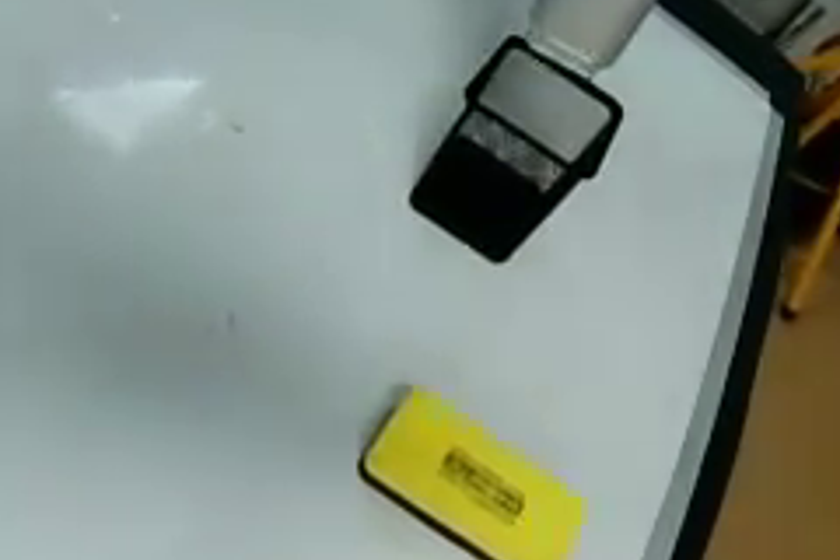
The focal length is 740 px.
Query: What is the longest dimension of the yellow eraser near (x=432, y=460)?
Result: 4.3 inches
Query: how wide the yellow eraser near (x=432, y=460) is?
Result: 2.1 inches
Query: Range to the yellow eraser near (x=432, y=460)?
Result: 13.6 inches
